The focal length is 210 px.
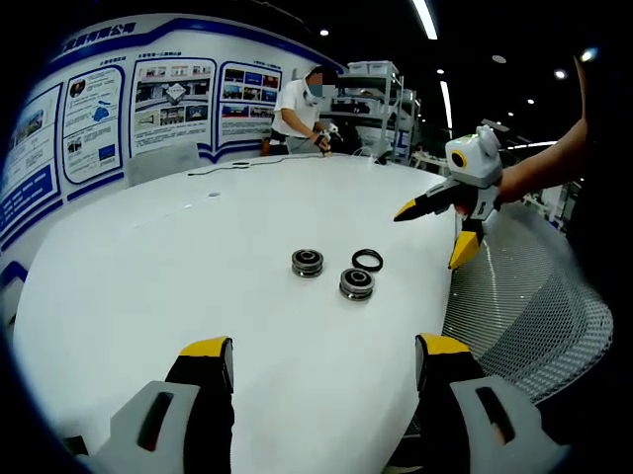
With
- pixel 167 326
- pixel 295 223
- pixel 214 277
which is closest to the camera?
pixel 167 326

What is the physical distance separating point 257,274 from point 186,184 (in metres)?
0.64

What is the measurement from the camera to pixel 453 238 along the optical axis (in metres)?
0.41

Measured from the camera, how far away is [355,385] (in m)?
0.14

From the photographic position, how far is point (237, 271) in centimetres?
26.4

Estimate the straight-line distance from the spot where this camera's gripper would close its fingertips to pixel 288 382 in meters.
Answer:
0.07

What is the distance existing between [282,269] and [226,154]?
2.45 m

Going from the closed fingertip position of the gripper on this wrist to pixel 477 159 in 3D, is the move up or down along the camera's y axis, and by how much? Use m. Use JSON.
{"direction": "up", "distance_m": 0.165}

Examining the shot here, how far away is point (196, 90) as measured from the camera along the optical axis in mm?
1457

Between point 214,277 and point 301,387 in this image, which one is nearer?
point 301,387

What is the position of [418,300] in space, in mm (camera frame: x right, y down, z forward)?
(125, 74, 238)

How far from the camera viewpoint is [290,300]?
22.9 cm

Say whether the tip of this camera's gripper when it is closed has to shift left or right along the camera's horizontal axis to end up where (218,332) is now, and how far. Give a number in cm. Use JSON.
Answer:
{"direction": "left", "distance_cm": 10.5}

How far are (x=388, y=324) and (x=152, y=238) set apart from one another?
423 millimetres

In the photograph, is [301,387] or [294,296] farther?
[294,296]

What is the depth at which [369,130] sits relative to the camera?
2521mm

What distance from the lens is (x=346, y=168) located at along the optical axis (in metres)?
1.06

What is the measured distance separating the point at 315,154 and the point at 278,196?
3.690 feet

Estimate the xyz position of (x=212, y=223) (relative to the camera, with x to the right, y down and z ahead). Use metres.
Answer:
(-0.218, -0.038, 0.381)

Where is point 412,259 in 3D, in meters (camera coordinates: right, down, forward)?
(0.153, 0.028, 0.323)

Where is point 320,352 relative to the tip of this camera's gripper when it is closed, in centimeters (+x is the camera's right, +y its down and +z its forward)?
(-0.3, 4.2, 5.8)

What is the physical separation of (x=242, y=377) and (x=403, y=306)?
19.0 centimetres

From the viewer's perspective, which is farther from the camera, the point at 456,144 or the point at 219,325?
the point at 456,144

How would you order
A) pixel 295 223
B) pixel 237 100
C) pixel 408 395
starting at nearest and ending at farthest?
pixel 408 395 → pixel 295 223 → pixel 237 100

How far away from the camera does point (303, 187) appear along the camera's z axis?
2.116 feet

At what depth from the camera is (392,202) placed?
22.92 inches

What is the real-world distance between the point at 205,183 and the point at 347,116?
7.199ft
